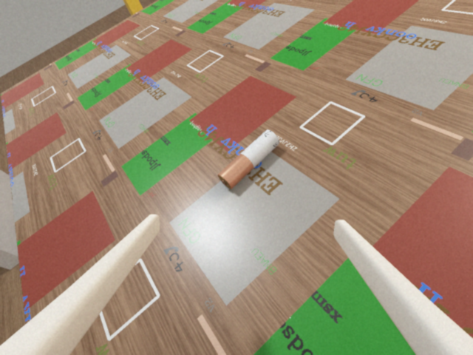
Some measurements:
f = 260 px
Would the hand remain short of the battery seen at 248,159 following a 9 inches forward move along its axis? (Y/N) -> N
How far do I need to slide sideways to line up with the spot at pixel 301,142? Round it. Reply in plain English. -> That's 2 inches right.
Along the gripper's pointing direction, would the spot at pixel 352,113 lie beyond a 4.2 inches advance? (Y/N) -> Y
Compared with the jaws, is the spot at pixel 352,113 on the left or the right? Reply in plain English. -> For the spot at pixel 352,113, it's right.
